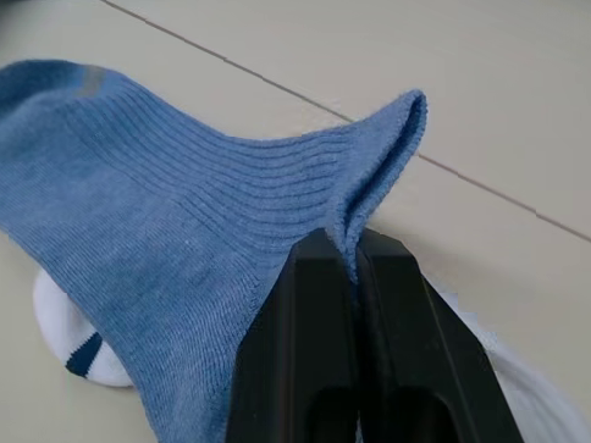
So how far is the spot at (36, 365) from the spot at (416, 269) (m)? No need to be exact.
0.12 metres
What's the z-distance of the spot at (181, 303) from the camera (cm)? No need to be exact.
13 centimetres
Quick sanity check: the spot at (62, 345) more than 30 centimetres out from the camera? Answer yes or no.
No
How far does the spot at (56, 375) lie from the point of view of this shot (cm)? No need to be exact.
14 centimetres
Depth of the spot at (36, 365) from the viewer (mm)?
145 millimetres
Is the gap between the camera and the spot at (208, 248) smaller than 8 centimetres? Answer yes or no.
No
